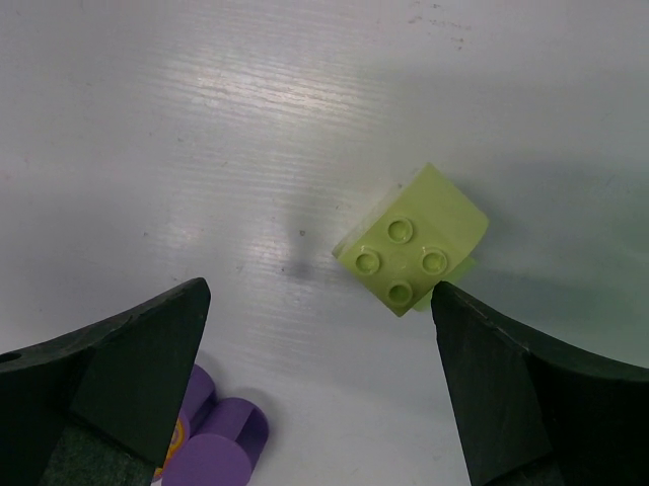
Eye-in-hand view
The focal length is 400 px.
Q1. In the direction the gripper is pointing, how far off is the pale yellow-green lego seen at (409,245)?
[a] 1.4 cm
[b] 5.3 cm
[c] 2.7 cm
A1. a

Q2. left or right for the pale yellow-green lego seen at (409,245)
[a] right
[b] left
A2. a

